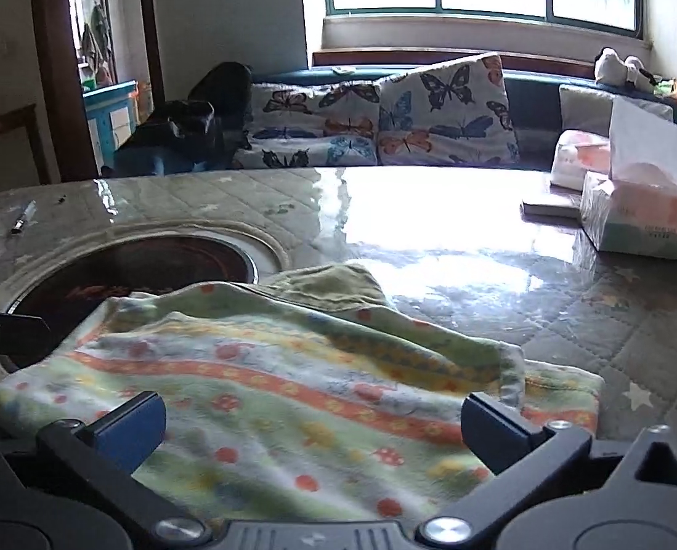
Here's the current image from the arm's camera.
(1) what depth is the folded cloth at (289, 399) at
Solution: 0.210 m.
